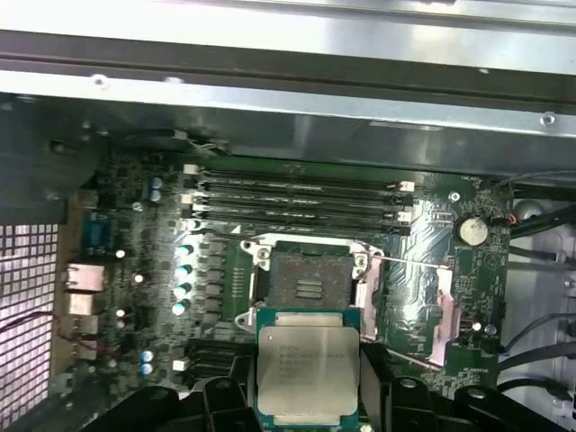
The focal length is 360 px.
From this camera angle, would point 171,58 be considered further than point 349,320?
No

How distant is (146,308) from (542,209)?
31.4 cm

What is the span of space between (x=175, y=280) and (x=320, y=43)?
21.5cm

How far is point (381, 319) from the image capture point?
0.866 ft

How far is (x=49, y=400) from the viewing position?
0.231 m

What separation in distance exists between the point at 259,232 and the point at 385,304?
4.22 inches

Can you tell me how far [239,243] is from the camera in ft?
0.864

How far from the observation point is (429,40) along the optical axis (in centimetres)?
28.1

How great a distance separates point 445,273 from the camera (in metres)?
0.262

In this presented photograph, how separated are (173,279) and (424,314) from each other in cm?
18.8

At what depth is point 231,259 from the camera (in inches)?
10.37

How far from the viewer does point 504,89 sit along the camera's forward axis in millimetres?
109

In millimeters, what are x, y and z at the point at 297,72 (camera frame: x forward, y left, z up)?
(109, -3, 46)

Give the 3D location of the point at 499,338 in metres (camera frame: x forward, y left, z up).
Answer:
(0.263, -0.158, -0.088)

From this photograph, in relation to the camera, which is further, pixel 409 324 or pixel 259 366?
pixel 409 324

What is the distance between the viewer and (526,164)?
204 millimetres

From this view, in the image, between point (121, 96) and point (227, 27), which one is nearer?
point (121, 96)
